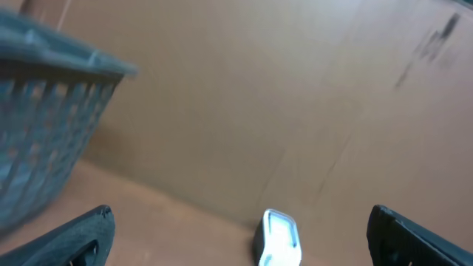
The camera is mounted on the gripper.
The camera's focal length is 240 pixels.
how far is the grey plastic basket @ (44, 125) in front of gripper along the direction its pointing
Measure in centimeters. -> 16.2 cm.
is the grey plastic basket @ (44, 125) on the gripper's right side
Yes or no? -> No.
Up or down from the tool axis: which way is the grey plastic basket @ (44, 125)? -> Down.
